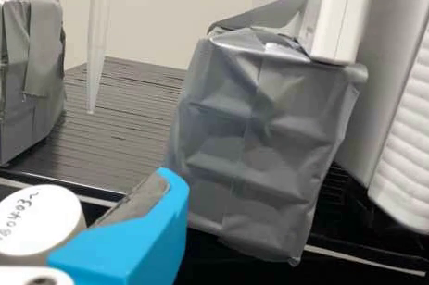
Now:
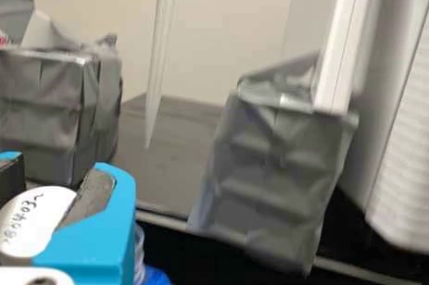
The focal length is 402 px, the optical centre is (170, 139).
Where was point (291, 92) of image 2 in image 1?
[277, 41]
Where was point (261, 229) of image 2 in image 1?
[240, 215]
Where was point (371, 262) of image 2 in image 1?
[367, 247]
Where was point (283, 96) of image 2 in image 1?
[268, 43]
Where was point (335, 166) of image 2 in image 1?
[335, 133]
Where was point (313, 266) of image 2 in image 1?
[302, 254]
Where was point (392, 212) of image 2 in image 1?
[407, 190]
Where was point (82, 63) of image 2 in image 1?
[0, 2]
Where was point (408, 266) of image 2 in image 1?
[410, 250]
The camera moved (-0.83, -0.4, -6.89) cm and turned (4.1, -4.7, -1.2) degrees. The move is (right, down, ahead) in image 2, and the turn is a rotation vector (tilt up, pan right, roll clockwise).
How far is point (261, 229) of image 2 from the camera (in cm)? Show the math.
In image 1: (240, 215)
Lens distortion: small
Without the rotation = (240, 215) rotated by (-4.1, 4.7, 1.2) degrees = (274, 249)
Parallax in y = 249 - 229 = 20 px
Pixels from centre = 249 - 139 = 110 px
Depth = (focal length · move down - pixels from centre · move ahead) / parallax = (402 · (-0.4) - 110 · (-6.89)) / 20 = (-160.8 - (-757.9)) / 20 = 597.1 / 20 = 29.9 cm
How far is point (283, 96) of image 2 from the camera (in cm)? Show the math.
In image 1: (268, 43)
Lens distortion: small
Without the rotation = (268, 43) rotated by (-4.1, 4.7, 1.2) degrees = (304, 73)
Parallax in y = 73 - 96 = -23 px
Pixels from centre = 73 - 139 = -66 px
Depth = (focal length · move down - pixels from centre · move ahead) / parallax = (402 · (-0.4) - (-66) · (-6.89)) / (-23) = (-160.8 - 454.74) / (-23) = -615.54 / (-23) = 26.8 cm
